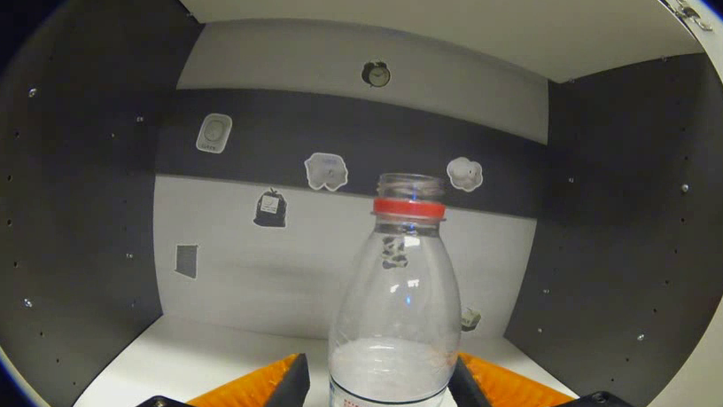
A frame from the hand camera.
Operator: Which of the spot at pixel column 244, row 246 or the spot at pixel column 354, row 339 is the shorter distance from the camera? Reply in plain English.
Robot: The nearer one is the spot at pixel column 354, row 339.
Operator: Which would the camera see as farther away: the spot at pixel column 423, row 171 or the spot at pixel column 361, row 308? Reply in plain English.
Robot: That's the spot at pixel column 423, row 171.
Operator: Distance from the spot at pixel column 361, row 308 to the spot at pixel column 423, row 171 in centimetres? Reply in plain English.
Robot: Looks like 22.6 cm.
